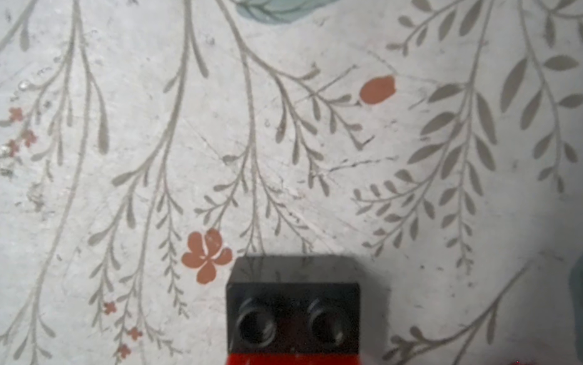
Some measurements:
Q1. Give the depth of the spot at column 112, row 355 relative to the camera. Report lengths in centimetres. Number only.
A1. 12.4

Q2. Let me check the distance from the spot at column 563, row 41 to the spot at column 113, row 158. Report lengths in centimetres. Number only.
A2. 12.1

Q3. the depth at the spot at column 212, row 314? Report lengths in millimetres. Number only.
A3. 121

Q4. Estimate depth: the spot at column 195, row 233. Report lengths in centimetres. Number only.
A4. 11.7

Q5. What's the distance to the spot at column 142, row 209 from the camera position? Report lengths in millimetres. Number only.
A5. 116

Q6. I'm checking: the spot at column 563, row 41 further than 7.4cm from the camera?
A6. Yes

